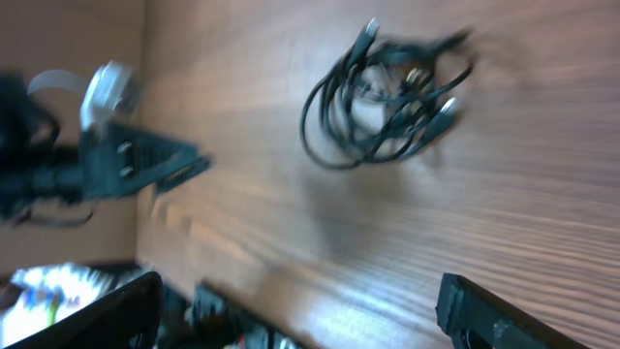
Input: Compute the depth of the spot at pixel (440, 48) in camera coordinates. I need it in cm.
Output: Relative to the camera, the spot at pixel (440, 48) sits at a depth of 33.0 cm.
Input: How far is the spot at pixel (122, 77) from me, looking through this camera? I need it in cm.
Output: The estimated depth of the spot at pixel (122, 77) from the camera is 31.6 cm.
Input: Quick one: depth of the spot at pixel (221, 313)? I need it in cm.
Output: The distance between the lens and the spot at pixel (221, 313) is 55.2 cm.
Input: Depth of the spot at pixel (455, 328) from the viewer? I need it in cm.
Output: The range from the camera to the spot at pixel (455, 328) is 8.7 cm.
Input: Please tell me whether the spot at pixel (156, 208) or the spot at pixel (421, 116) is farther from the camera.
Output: Between the spot at pixel (421, 116) and the spot at pixel (156, 208), the one that lies farther from the camera is the spot at pixel (156, 208).
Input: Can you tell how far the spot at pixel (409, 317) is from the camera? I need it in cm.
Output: The image puts the spot at pixel (409, 317) at a depth of 35.2 cm.
